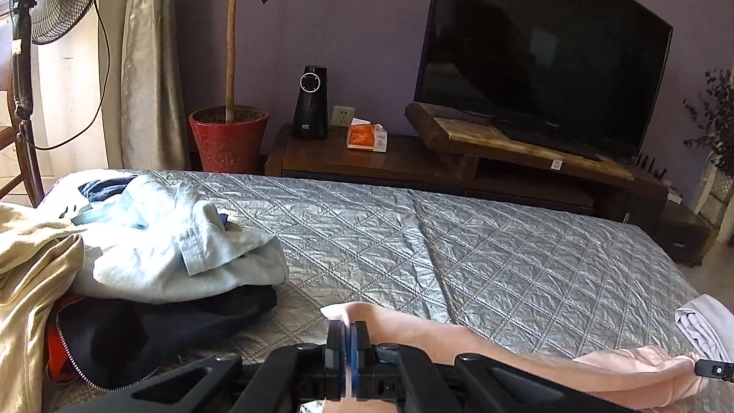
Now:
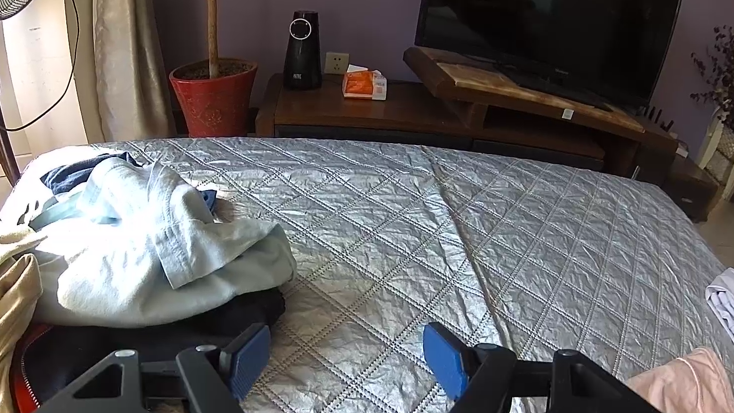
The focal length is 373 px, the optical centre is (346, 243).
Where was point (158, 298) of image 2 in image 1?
[176, 281]
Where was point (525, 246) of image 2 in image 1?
[492, 272]
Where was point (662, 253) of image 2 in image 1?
[631, 282]
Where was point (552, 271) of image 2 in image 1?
[514, 292]
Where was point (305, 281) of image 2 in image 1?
[296, 287]
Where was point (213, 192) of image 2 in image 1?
[225, 215]
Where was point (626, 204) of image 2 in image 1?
[599, 240]
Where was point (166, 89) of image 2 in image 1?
[184, 129]
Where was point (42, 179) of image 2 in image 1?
[80, 188]
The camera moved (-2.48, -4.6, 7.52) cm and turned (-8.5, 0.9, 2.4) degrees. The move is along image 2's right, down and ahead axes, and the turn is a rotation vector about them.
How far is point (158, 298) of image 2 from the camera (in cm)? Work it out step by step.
In image 1: (176, 281)
Lens distortion: too large to triangulate
Estimated depth ≈ 24.4 cm
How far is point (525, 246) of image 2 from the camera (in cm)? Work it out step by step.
In image 1: (492, 272)
Lens distortion: too large to triangulate
Estimated depth ≈ 42.4 cm
